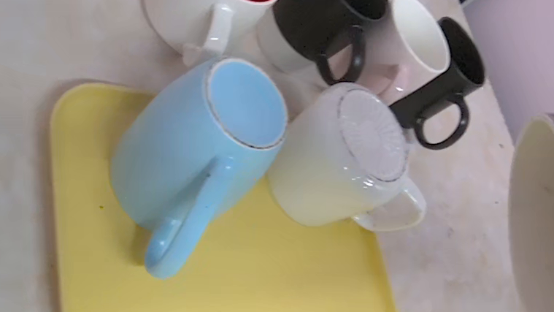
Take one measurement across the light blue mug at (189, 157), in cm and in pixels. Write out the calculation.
Physical span ~ 12.0 cm
Edges: (134, 220), (264, 74)
Span in pixels = sqrt((264 - 134)**2 + (220 - 74)**2) = 195 px
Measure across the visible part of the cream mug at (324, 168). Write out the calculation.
Physical span ~ 11.6 cm
Edges: (270, 182), (411, 146)
Span in pixels = sqrt((411 - 270)**2 + (182 - 146)**2) = 146 px
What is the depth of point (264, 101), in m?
0.288
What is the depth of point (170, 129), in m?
0.274
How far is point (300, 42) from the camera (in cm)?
43.9
